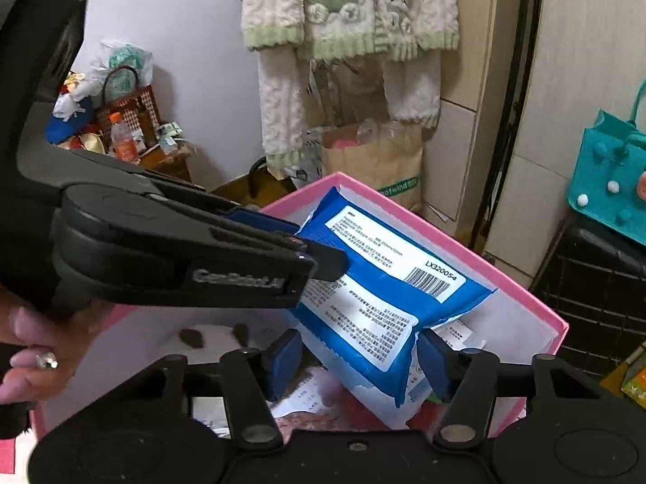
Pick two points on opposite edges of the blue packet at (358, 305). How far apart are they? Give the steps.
Real size ≈ 6.8 cm
Edges: (326, 345), (411, 240)
Size in the image = √((411 - 326)² + (345 - 240)²) = 135 px
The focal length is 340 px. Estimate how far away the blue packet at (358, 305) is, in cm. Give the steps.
Depth = focal length · real size / size in the image = 340 · 6.8 / 135 = 17.1 cm
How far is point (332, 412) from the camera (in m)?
0.213
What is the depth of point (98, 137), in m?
0.755
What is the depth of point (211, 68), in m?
1.050
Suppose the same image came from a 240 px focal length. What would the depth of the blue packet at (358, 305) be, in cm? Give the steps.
Depth = focal length · real size / size in the image = 240 · 6.8 / 135 = 12.1 cm
